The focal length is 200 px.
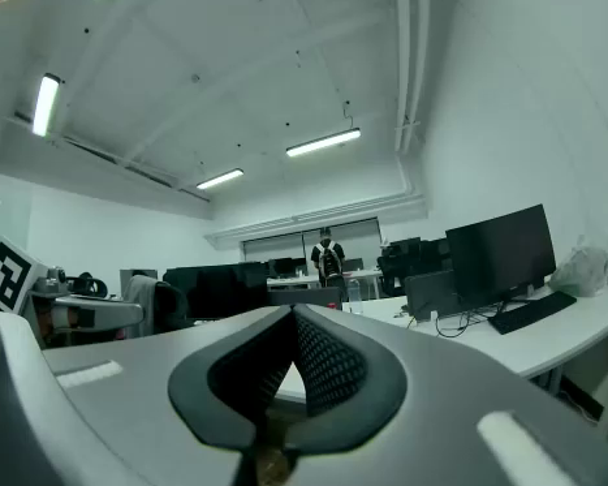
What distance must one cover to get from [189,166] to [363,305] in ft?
14.647

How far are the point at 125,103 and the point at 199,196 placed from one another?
11.753 ft

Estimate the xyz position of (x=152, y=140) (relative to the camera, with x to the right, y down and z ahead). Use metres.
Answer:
(-2.609, -1.682, 2.528)

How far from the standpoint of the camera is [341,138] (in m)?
2.598

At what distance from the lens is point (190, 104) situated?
201.8 centimetres

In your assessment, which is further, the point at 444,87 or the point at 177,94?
the point at 177,94

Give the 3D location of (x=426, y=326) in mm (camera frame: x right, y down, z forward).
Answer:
(623, 444, 916)

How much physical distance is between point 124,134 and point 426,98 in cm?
499.2

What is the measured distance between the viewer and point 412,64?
5.315 feet

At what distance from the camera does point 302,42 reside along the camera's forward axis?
1.421 metres

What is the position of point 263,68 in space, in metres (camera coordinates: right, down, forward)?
(-0.455, -2.001, 1.698)

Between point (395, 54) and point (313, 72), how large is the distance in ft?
3.659

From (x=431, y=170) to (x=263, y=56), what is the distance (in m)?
3.035

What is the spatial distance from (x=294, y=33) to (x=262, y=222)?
3520mm

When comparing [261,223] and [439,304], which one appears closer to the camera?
[439,304]

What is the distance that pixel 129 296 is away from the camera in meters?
0.671

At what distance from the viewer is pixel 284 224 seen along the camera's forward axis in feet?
14.688

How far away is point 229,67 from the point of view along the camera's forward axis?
5.569 ft

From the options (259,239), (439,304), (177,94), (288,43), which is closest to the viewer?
(439,304)

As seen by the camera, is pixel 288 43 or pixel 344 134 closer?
pixel 288 43

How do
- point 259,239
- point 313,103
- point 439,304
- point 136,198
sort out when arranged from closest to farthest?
point 439,304 → point 313,103 → point 136,198 → point 259,239

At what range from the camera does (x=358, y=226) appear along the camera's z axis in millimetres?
4279

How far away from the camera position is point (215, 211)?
5523 millimetres
